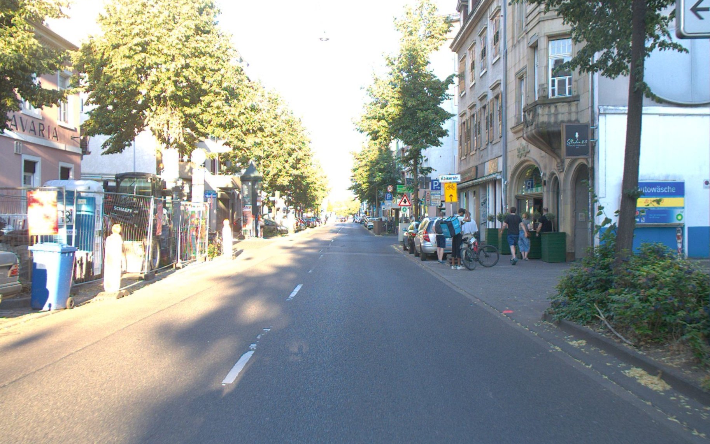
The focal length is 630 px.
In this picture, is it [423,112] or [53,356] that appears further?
[423,112]

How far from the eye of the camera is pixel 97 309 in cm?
1096

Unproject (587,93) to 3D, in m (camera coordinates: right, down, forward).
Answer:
(7.29, -3.82, 19.57)

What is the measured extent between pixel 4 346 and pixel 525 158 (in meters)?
21.6

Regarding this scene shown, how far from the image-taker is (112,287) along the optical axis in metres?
12.6

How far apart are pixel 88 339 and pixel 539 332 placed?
600 centimetres

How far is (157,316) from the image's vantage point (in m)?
9.95

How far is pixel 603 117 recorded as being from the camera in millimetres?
18430

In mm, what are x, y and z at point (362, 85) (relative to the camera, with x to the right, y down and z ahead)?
(427, -7017, 33893)

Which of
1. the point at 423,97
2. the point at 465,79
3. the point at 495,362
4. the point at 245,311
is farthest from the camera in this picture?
the point at 465,79

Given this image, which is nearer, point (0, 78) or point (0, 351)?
point (0, 351)

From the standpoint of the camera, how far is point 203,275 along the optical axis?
17524 millimetres

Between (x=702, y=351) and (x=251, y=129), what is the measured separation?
68.1 ft

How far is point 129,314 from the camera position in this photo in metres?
10.3

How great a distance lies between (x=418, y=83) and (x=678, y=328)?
2929 centimetres

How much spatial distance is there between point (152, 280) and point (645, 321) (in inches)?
474

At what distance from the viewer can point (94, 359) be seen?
22.6 ft

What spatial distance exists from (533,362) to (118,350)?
15.6ft

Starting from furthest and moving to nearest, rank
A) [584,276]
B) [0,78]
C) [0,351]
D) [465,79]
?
[465,79] > [0,78] > [584,276] > [0,351]

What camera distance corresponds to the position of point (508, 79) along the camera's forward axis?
2841 cm

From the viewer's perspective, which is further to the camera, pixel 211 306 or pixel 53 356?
pixel 211 306

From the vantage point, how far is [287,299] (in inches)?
471

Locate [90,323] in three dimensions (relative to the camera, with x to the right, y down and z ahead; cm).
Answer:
(-395, 145, 943)
